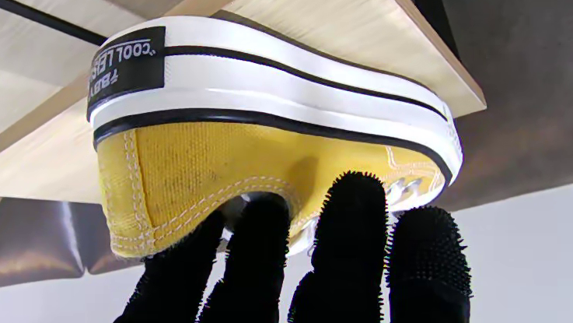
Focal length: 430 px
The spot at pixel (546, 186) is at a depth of 27.3 cm.
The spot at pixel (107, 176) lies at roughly 11.0 cm from the camera.
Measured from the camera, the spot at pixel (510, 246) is 27.6 cm away.
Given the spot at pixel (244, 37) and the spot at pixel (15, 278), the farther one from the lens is the spot at pixel (15, 278).
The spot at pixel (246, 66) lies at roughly 11.9 cm from the camera.
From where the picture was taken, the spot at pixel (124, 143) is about 10.8 cm away.
